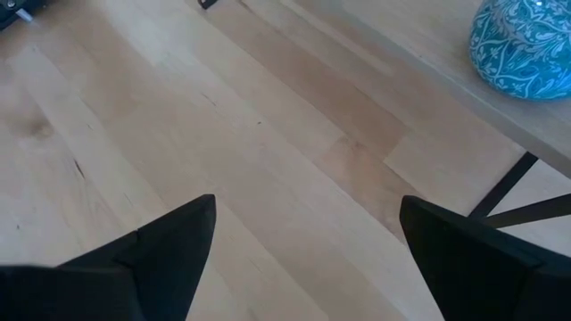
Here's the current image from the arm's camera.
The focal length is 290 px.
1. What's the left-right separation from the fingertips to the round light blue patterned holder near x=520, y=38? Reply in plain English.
The side-to-side move that centers the gripper on the round light blue patterned holder near x=520, y=38 is 3.3 inches to the right.
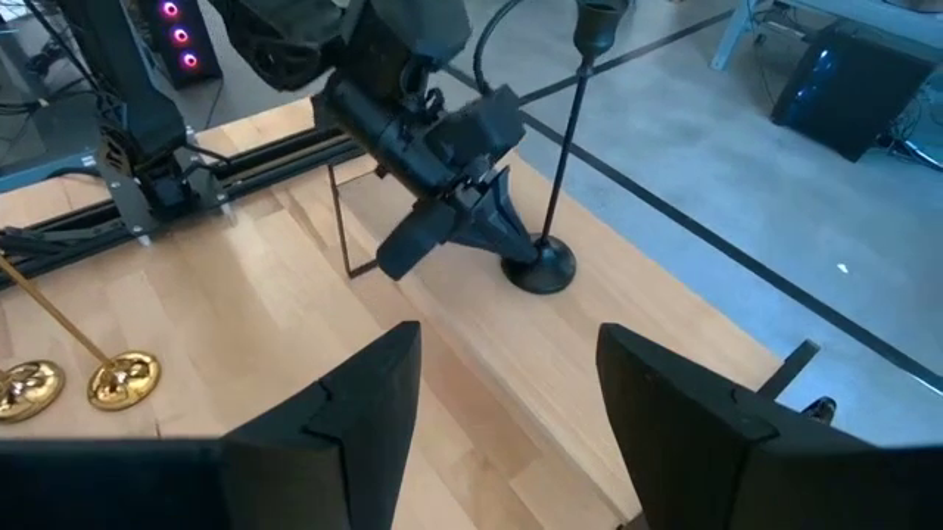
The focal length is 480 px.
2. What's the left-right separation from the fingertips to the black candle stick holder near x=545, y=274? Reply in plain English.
The side-to-side move that centers the gripper on the black candle stick holder near x=545, y=274 is 2.2 inches to the right.
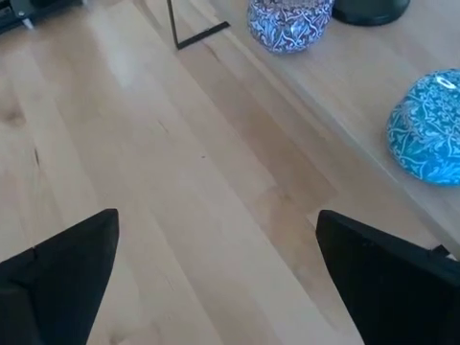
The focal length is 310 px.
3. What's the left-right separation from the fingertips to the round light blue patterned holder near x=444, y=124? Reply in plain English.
The side-to-side move that centers the gripper on the round light blue patterned holder near x=444, y=124 is 4.7 inches to the right.
